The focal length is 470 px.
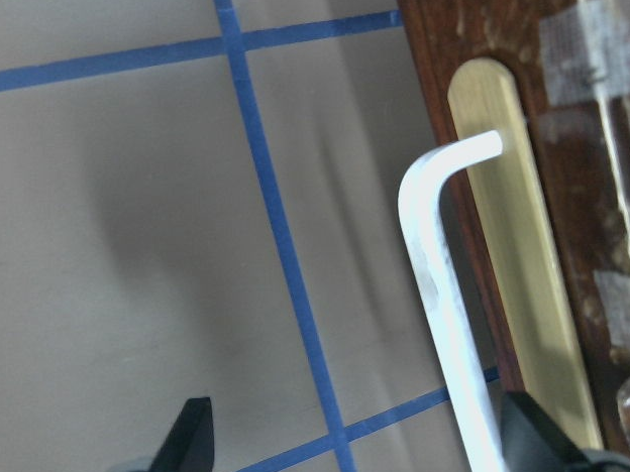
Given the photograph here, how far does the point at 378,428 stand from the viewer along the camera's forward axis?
0.966 feet

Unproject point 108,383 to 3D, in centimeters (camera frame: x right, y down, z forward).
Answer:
(-11.0, 7.9, 25.0)

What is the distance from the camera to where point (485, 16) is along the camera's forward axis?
0.519 feet

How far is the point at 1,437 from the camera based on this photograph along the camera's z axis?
236 millimetres

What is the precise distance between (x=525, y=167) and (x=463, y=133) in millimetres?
28

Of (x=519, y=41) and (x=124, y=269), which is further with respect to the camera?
(x=124, y=269)

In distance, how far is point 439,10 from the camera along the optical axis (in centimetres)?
17.4

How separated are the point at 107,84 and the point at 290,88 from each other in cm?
9.8

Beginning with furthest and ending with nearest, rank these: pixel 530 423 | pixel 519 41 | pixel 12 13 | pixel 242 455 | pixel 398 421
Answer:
pixel 398 421 > pixel 242 455 > pixel 12 13 > pixel 519 41 > pixel 530 423

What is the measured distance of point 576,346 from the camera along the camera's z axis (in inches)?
6.39

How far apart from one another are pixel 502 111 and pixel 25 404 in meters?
0.26

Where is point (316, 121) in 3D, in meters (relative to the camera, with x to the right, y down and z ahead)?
(0.001, -0.068, 0.276)

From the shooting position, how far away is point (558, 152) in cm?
15.0

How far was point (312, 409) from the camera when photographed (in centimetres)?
28.2

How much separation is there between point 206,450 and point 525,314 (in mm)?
123

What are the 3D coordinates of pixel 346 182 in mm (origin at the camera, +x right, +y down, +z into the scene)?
(19, -33, 283)

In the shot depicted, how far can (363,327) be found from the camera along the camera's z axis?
0.29 metres

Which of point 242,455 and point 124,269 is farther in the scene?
point 242,455

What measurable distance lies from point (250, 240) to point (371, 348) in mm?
101

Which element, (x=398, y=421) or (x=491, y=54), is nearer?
(x=491, y=54)

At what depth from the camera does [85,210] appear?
9.58 inches

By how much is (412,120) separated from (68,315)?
8.92 inches

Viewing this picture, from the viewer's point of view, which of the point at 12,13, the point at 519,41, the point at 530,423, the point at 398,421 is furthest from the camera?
the point at 398,421
